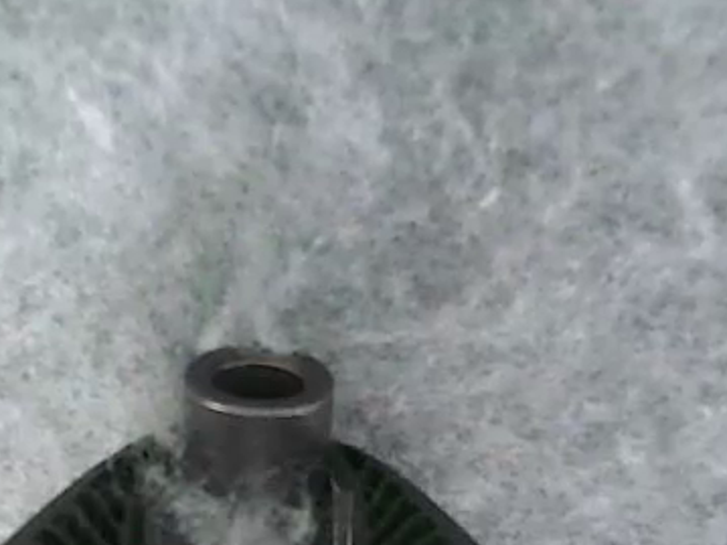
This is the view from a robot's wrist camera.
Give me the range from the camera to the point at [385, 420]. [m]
0.117 meters
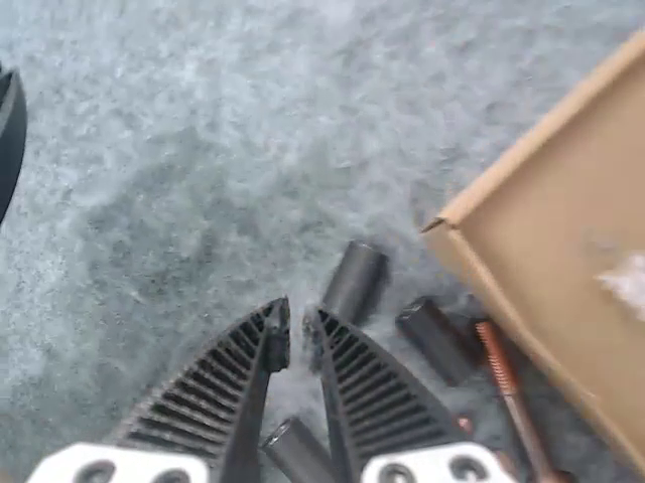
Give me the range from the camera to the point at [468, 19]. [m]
0.214 meters
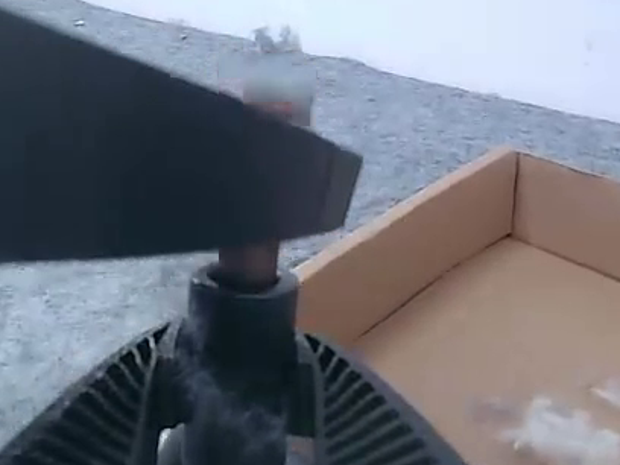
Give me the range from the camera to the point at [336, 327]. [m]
0.218 meters
